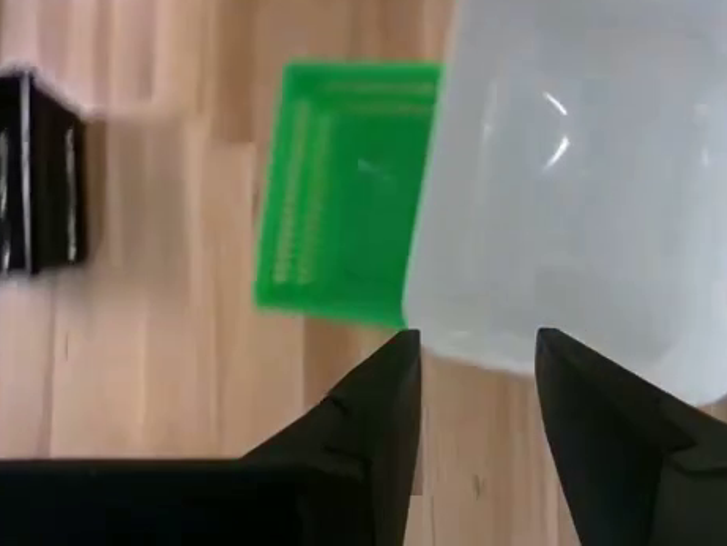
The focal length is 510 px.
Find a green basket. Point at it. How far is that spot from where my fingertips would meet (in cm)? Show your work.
Where the fingertips would meet: pixel (485, 356), depth: about 11.0 cm
Green basket: pixel (350, 136), depth: about 36.0 cm
Ahead = object depth - fingertip depth = 36.0 - 11.0 = 25.0 cm
Right of the fingertips: about -7.1 cm
Down from the fingertips: about -11.1 cm
Straight-line distance = sqrt(ahead^2 + right^2 + down^2) = sqrt(25.0^2 + (-7.1)^2 + (-11.1)^2) = 28.3 cm
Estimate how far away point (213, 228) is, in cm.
38.5
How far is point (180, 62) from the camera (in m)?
0.397
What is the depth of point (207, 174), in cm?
38.8
